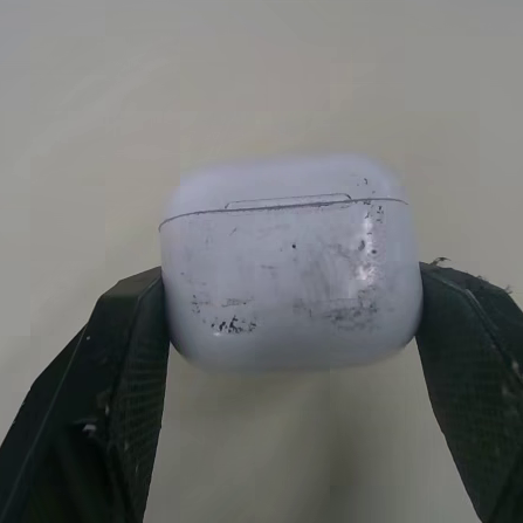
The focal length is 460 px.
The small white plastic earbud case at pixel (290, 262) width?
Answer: About 4.8 centimeters.
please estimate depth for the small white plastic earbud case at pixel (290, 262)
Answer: Its depth is about 8.3 centimeters.
